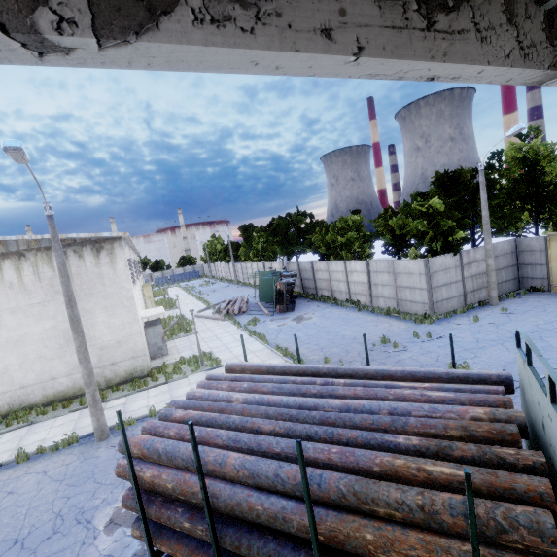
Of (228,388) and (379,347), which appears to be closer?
(228,388)

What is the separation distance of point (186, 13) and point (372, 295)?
24195 mm

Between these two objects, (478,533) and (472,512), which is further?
(478,533)

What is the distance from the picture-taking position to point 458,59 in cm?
292

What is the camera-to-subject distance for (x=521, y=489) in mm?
2939

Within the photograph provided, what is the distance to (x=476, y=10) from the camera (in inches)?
118

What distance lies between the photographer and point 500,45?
314 centimetres

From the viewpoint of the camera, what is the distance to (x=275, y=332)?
22096mm

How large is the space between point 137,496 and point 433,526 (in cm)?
404

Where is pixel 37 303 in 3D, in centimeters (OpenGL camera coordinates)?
(-1206, -128, -1518)

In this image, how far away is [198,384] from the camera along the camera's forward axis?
21.9ft

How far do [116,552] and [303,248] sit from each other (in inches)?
1440

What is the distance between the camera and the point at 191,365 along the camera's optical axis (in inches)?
702

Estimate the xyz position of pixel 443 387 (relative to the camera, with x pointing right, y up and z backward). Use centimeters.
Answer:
(255, -169, -490)

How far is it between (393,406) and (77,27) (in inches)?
203

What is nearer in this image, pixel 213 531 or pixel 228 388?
pixel 213 531

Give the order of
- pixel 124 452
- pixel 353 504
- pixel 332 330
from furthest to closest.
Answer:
pixel 332 330 → pixel 124 452 → pixel 353 504

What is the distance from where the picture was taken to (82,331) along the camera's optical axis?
36.9ft

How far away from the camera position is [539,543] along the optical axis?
2.56 meters

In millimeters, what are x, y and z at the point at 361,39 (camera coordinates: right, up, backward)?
(655, 1904, -2495)

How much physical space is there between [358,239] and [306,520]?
25961 millimetres

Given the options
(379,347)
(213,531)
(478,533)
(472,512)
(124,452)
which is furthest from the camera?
(379,347)

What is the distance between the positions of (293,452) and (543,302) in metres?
22.1
